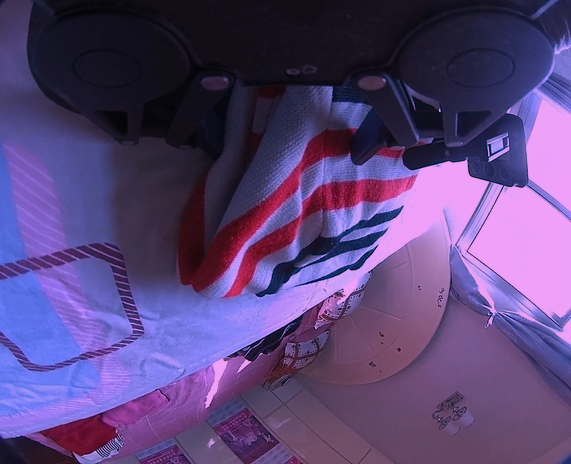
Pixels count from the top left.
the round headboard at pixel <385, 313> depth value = 1.53 m
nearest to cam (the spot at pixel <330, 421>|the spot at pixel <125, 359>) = the spot at pixel <125, 359>
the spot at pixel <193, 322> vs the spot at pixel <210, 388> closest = the spot at pixel <193, 322>
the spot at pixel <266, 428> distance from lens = 1.81 m
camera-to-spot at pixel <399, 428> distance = 1.58 m
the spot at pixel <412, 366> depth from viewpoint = 1.50 m
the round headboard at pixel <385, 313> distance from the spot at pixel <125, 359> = 1.61 m
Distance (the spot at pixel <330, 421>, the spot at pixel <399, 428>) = 0.68 m
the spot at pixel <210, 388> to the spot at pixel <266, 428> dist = 1.31 m
